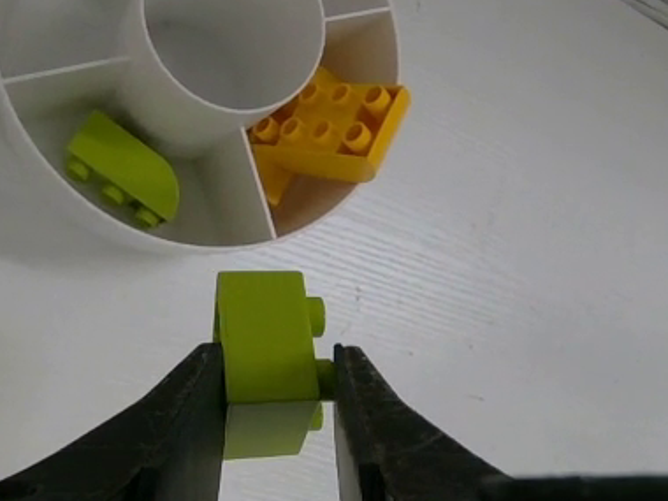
Q: Would the lime brick at (264, 329) need a longer hook than the matching brick at (123, 169) to pull it in to the camera?
A: no
Q: Of the two sideways gaps around the bowl at (71, 16), is the gap to the left border the larger one?
A: no
Q: With x set to the matching brick at (123, 169)'s center column, would img[:, x:] contain the lime brick at (264, 329)'s center?
A: yes
Q: Cutting the photo along a vertical line between the matching brick at (123, 169) and the lime brick at (264, 329), which half, left or right, would the matching brick at (123, 169) end up in?
A: left
Q: If the bowl at (71, 16) were shoved to the left across the picture, would it head toward the edge or the middle?
A: the edge
Q: If y grows downward from the top of the photo, does the matching brick at (123, 169) have a bigger y than the lime brick at (264, 329)?
A: no
